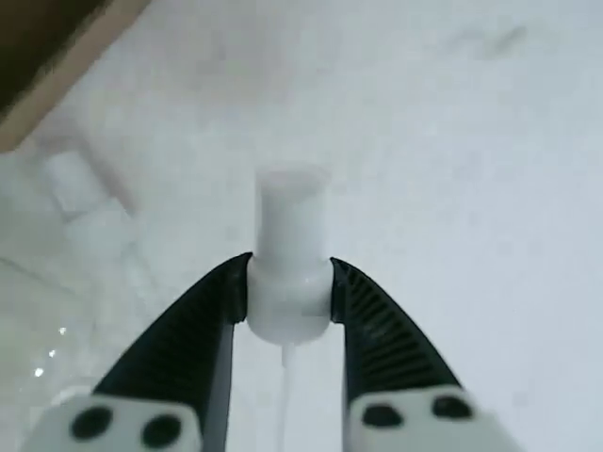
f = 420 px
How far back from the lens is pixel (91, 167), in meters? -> 0.18 meters
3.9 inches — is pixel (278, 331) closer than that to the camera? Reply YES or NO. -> NO
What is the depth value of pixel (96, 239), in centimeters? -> 18 centimeters
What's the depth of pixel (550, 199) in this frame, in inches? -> 8 inches
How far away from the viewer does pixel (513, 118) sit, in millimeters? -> 198 millimeters
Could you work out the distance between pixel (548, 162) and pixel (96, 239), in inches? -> 8 inches
